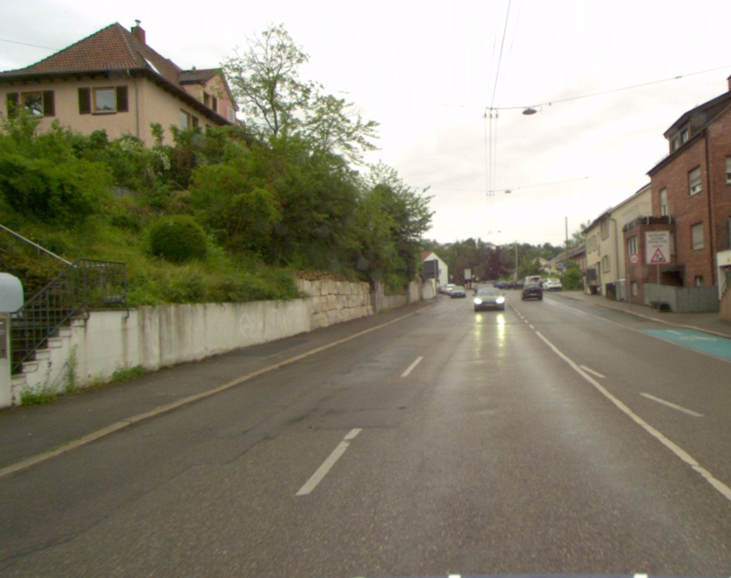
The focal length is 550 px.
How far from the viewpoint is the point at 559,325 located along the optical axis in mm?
21628

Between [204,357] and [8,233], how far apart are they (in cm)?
476

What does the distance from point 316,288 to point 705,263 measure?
18.9 meters

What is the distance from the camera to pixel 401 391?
31.2 feet

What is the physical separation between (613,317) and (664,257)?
460 centimetres

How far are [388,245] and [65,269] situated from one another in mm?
27779

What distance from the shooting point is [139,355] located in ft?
40.4

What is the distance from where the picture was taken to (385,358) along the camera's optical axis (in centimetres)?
1430

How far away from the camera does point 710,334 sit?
16.2 meters

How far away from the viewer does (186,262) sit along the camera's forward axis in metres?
16.6

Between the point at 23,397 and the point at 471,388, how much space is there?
706 centimetres

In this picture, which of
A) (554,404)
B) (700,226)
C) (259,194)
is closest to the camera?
(554,404)

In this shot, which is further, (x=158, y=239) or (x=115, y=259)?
(x=158, y=239)

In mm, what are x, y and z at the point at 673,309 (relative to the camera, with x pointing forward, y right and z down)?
(24449, 14934, 968)

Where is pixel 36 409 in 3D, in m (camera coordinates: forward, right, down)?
(9.57, -5.01, 1.90)

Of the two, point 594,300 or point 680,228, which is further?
point 594,300

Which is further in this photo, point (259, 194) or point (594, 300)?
point (594, 300)

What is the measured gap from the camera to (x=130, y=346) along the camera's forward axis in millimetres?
12066

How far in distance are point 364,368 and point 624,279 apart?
27.4m

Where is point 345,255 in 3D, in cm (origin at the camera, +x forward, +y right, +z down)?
(3229, -87, -184)

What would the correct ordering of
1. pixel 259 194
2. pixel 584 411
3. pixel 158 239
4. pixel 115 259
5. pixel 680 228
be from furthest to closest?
pixel 680 228
pixel 259 194
pixel 158 239
pixel 115 259
pixel 584 411

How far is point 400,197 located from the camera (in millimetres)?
44465

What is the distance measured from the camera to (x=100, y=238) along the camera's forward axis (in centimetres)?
1552
